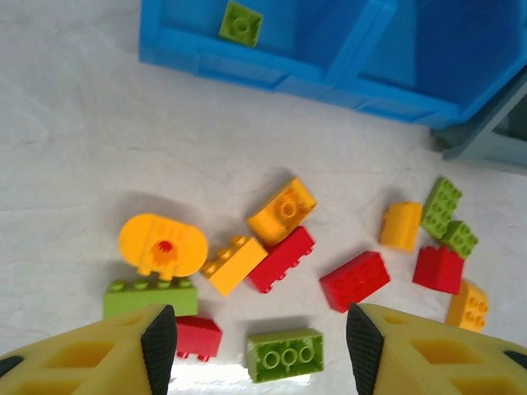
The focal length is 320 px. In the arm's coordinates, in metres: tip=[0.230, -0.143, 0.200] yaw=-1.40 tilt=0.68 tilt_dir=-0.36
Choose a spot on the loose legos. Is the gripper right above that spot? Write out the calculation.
Loose legos: at (356, 280)
Going straight down, the gripper lands at: (180, 271)
Offset right in the picture ≈ 0.161 m
Offset up in the picture ≈ -0.016 m
Picture right, in the arm's axes = (cos(yaw), sin(yaw)) = (cos(-1.40), sin(-1.40)) = (0.170, -0.985)
Picture up, in the arm's axes = (-sin(yaw), cos(yaw)) = (0.985, 0.170)
Move = offset right × picture right + offset up × picture up = 0.161 × (0.170, -0.985) + (-0.016) × (0.985, 0.170) = (0.012, -0.161) m
New position = tip + move = (0.230, -0.143) + (0.012, -0.161) = (0.242, -0.304) m
Distance to move = √(0.012² + (-0.161)²) = 0.161 m
Lined up (within 0.02 m)? 0.161 ≥ 0.02, so no
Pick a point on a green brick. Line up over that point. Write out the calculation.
Green brick: at (285, 354)
Going straight down, the gripper lands at: (180, 271)
Offset right in the picture ≈ 0.092 m
Offset up in the picture ≈ -0.076 m
Picture right, in the arm's axes = (cos(yaw), sin(yaw)) = (cos(-1.40), sin(-1.40)) = (0.170, -0.985)
Picture up, in the arm's axes = (-sin(yaw), cos(yaw)) = (0.985, 0.170)
Move = offset right × picture right + offset up × picture up = 0.092 × (0.170, -0.985) + (-0.076) × (0.985, 0.170) = (-0.059, -0.104) m
New position = tip + move = (0.230, -0.143) + (-0.059, -0.104) = (0.171, -0.247) m
Distance to move = √((-0.059)² + (-0.104)²) = 0.120 m
Lined up already (within 0.02 m)? 0.120 ≥ 0.02, so no
